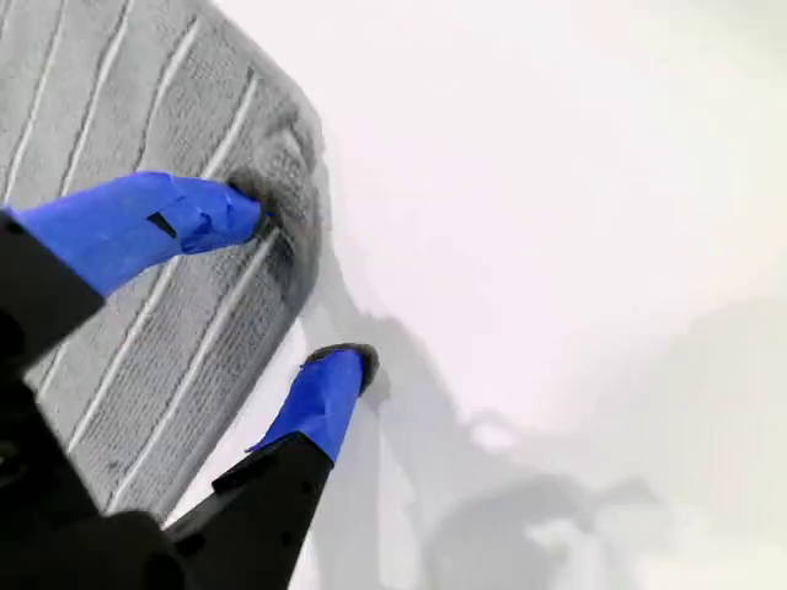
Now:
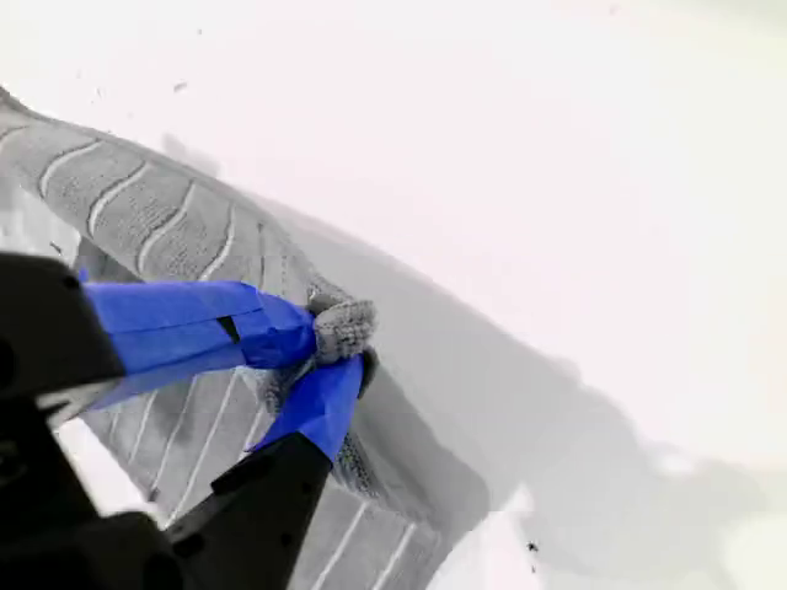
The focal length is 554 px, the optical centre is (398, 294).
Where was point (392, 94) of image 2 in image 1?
out of view
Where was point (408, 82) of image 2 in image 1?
out of view
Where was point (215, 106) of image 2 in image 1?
out of view
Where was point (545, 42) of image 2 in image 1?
out of view
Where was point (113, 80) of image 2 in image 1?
out of view
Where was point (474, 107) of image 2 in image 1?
out of view
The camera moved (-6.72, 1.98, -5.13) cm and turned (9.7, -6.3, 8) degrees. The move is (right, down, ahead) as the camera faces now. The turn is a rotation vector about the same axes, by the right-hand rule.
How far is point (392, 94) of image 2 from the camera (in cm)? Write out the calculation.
Same point in image 1: out of view, so can't triangulate
Depth ≈ 24.2 cm
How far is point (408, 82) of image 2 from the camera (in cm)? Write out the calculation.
Same point in image 1: out of view, so can't triangulate
Depth ≈ 23.8 cm
